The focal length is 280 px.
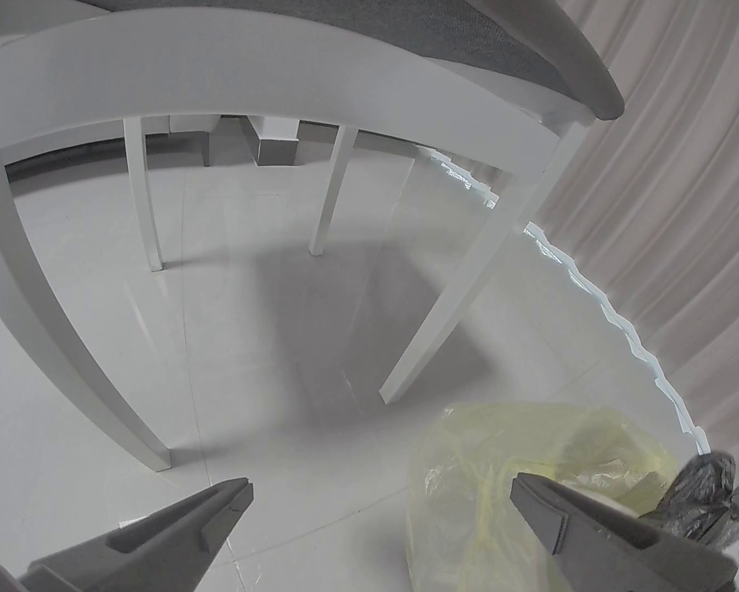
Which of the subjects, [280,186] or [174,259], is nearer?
[174,259]

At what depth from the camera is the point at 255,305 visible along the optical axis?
0.482 metres

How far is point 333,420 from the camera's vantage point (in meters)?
0.372

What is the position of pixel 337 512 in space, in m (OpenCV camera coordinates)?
(-0.040, 0.258, 0.281)

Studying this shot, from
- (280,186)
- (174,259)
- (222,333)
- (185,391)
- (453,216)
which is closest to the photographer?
(185,391)

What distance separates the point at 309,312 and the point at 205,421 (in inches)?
10.05

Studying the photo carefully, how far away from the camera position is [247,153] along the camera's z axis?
98.6cm

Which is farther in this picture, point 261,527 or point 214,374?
point 214,374

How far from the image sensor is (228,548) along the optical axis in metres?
0.217

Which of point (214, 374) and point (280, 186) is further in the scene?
point (280, 186)

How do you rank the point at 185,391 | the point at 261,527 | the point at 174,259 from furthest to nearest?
1. the point at 174,259
2. the point at 185,391
3. the point at 261,527

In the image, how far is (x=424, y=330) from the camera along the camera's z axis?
0.326 metres

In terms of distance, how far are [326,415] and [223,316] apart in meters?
0.240

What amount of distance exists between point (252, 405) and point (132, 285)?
334 mm

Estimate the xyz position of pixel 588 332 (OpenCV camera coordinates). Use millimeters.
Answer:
(753, 102, 820)

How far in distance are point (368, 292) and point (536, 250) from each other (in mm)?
993

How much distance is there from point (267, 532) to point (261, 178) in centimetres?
91.1

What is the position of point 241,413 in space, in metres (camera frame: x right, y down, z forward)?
(-0.174, 0.152, 0.339)

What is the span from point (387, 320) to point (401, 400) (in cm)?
17.2

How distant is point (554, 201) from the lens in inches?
49.33

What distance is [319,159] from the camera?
3.685ft

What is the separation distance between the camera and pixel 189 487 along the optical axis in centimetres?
25.0

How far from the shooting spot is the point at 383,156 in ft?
4.713
